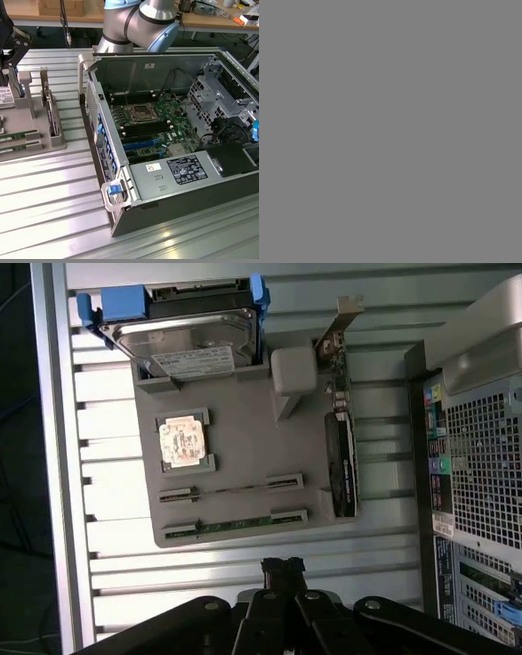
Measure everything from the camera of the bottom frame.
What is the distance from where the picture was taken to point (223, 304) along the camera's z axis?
217 mm

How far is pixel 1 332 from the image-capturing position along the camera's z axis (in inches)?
47.53

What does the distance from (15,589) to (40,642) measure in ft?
0.658

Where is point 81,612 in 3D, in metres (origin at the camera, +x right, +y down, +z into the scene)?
(-0.190, 0.162, 0.367)

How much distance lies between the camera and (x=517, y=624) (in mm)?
239

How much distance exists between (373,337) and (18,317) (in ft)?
4.316

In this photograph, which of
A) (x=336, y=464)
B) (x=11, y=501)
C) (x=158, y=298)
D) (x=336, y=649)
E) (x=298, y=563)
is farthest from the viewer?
(x=11, y=501)

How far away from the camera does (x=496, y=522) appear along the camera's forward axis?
26.0 cm

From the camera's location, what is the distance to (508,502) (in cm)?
24.6

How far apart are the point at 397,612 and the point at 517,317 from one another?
0.210m

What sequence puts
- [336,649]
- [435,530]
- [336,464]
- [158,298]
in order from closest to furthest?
1. [336,649]
2. [158,298]
3. [336,464]
4. [435,530]

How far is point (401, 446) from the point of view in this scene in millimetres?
370

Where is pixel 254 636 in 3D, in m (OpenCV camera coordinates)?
(-0.002, 0.042, 0.082)

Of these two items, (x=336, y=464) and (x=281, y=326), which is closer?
(x=336, y=464)

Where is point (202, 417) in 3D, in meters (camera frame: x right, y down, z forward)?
(-0.058, -0.041, 0.349)

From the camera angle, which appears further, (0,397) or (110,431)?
(0,397)

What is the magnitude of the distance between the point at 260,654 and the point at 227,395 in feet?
1.006

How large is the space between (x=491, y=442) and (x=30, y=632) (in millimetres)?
1470

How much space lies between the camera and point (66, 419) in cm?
36.7

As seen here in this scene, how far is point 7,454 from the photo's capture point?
118.7cm

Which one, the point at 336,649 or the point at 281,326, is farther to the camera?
the point at 281,326

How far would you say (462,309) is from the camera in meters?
0.371

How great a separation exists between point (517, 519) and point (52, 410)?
426 mm
